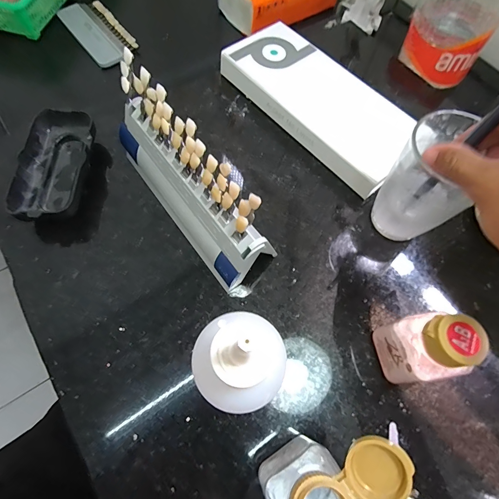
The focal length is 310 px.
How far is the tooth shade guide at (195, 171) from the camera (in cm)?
24.8
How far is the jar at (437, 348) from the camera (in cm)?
21.1
